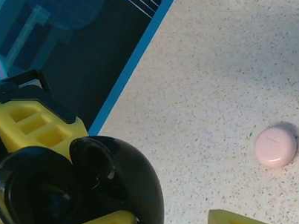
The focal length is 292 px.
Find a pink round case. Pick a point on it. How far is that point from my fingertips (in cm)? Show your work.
Where the fingertips would meet: at (172, 223), depth ≈ 9.3 cm
Pink round case: at (275, 146), depth ≈ 33.0 cm
Forward = object depth − fingertip depth = 33.0 − 9.3 = 23.7 cm
Right of the fingertips ≈ 12.1 cm
Down from the fingertips ≈ 0.0 cm
Straight-line distance = √(forward² + right² + down²) = √(23.7² + 12.1² + 0.0²) = 26.6 cm
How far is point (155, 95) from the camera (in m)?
0.587
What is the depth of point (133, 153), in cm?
8.7
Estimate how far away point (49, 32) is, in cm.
65.4
